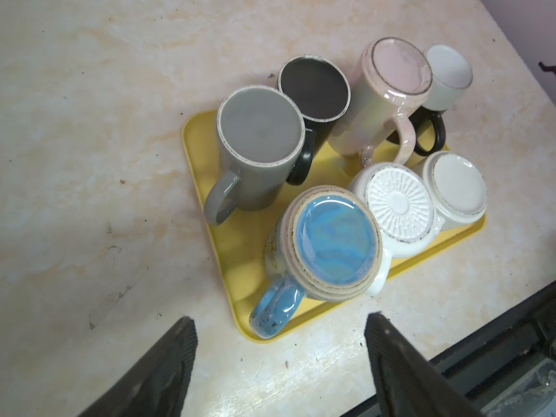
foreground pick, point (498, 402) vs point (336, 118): Point (336, 118)
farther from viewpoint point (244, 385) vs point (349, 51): Point (349, 51)
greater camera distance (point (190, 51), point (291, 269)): Point (190, 51)
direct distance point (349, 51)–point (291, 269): 395 millimeters
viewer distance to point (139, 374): 69 millimeters
